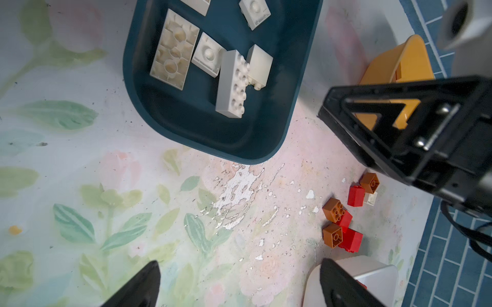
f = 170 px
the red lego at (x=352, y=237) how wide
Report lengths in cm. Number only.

3.8

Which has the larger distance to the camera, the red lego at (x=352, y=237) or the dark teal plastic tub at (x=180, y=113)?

red lego

